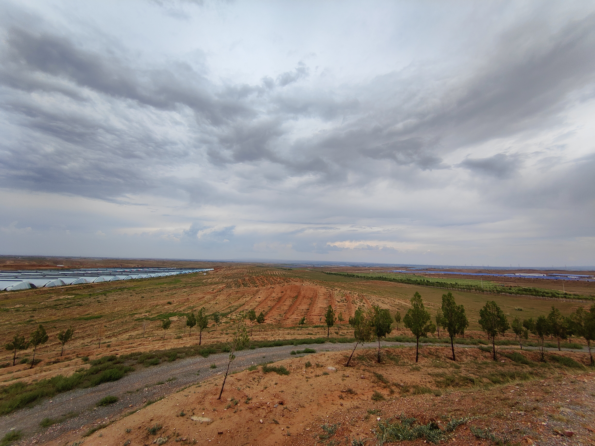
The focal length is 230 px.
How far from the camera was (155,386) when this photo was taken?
1738cm

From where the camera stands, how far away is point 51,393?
624 inches

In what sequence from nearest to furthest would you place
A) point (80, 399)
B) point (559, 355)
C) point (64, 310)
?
point (80, 399) < point (559, 355) < point (64, 310)

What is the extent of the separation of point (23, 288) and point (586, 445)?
125301 millimetres

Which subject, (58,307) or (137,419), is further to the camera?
(58,307)

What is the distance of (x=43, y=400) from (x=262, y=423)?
607 inches

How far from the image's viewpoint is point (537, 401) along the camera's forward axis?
10312mm

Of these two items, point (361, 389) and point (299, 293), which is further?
point (299, 293)

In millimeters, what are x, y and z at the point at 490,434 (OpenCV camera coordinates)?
(6920, 7581, 8180)

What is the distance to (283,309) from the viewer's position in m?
55.5

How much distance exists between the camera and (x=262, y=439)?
11.0 m

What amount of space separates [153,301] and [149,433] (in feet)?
197

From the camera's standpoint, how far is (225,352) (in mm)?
25672

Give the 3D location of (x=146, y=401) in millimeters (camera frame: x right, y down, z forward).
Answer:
(-10074, 11882, 15234)

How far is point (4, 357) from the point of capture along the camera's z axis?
25.2 m

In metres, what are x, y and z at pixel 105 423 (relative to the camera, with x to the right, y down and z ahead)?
(-10.59, 11.05, 12.58)

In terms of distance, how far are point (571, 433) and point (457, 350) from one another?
2297 centimetres

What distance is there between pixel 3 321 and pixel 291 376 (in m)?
58.6

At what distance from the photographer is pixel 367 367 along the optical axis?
809 inches

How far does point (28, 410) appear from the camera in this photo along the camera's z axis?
1415 centimetres

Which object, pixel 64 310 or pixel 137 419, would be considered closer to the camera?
pixel 137 419

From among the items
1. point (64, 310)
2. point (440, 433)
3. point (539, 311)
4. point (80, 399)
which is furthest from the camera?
point (539, 311)

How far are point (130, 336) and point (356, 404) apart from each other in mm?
34823
